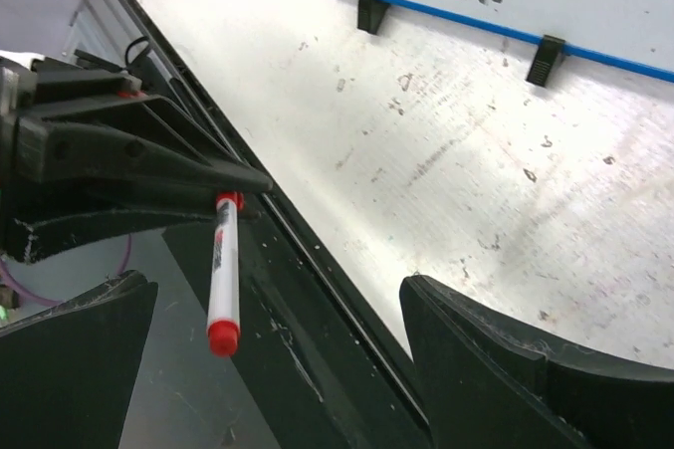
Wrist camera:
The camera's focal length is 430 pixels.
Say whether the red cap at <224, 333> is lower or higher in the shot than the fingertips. Lower.
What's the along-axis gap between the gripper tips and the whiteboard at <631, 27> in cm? ~15.1 cm.
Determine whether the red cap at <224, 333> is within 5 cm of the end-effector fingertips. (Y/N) Y.
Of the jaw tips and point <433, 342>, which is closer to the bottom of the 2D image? Point <433, 342>.
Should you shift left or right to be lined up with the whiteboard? Right.
